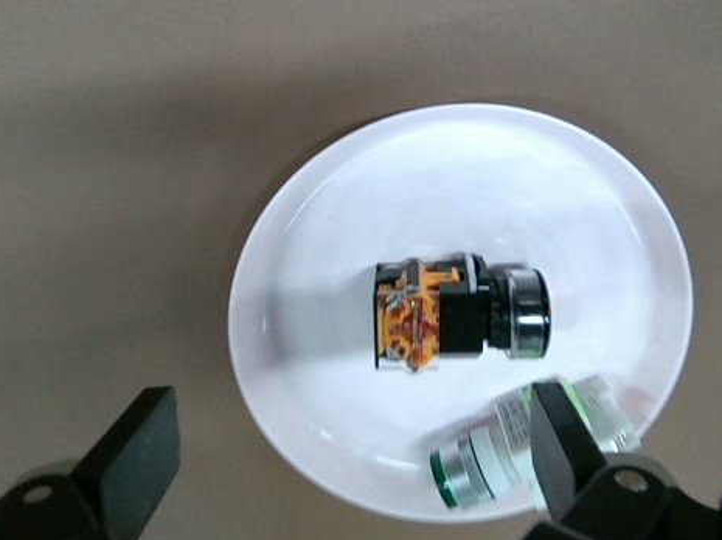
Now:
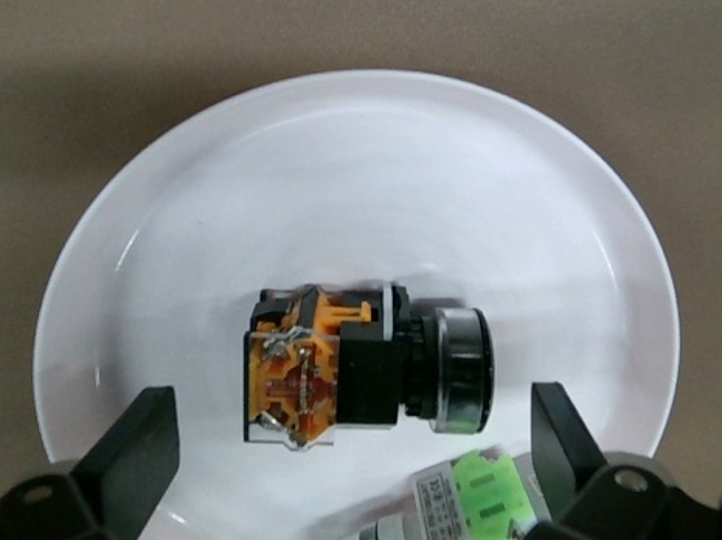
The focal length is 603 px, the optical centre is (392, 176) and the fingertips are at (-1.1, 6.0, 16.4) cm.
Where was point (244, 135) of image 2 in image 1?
[360, 155]
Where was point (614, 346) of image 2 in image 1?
[642, 293]
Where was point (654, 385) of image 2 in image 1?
[674, 319]
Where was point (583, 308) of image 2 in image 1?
[616, 264]
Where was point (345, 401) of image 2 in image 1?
[445, 337]
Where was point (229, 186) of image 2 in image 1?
[350, 191]
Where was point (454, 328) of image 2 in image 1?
[520, 283]
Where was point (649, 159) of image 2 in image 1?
[662, 149]
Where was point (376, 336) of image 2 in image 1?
[465, 291]
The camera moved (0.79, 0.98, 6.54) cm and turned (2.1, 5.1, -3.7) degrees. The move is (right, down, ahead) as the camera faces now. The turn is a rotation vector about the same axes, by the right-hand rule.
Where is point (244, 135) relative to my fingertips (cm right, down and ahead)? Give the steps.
Same point in image 1: (360, 155)
Lens distortion: small
Without the rotation = (360, 155) rotated by (-2.1, -5.1, 3.7) degrees = (307, 173)
Disparity in x = 307 - 244 = 63 px
Pixels from centre = 307 - 392 = -85 px
Depth = (focal length * move right - pixels from centre * move ahead) / disparity = (603 * 0.79 - (-85) * 6.54) / 63 = (476.37 - (-555.9)) / 63 = 1032.27 / 63 = 16.4 cm
Right of the camera = (x - centre x) * depth / focal length = (244 - 392) * 16.4 / 603 = -4.0 cm
Down from the camera = (y - centre y) * depth / focal length = (135 - 176) * 16.4 / 603 = -1.1 cm
Offset = (right, down, depth) - fingertips = (-4.0, -1.1, 16.4) - (-1.1, 6.0, 16.4) = (-2.9, -7.1, 0.0) cm
Would closing now pinch that exact spot? no
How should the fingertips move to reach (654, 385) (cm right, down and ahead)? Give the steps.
Same point in image 1: (674, 319)
Lens distortion: small
Without the rotation = (674, 319) rotated by (-2.1, -5.1, 3.7) degrees = (603, 353)
Disparity in x = 603 - 654 = -51 px
Pixels from centre = 603 - 392 = 211 px
Depth = (focal length * move right - pixels from centre * move ahead) / disparity = (603 * 0.79 - 211 * 6.54) / (-51) = (476.37 - 1379.94) / (-51) = -903.57 / (-51) = 17.7 cm
Right of the camera = (x - centre x) * depth / focal length = (654 - 392) * 17.7 / 603 = 7.7 cm
Down from the camera = (y - centre y) * depth / focal length = (385 - 176) * 17.7 / 603 = 6.1 cm
Offset = (right, down, depth) - fingertips = (7.7, 6.1, 17.7) - (-1.1, 6.0, 16.4) = (8.8, 0.1, 1.3) cm
Would closing now pinch that exact spot? no
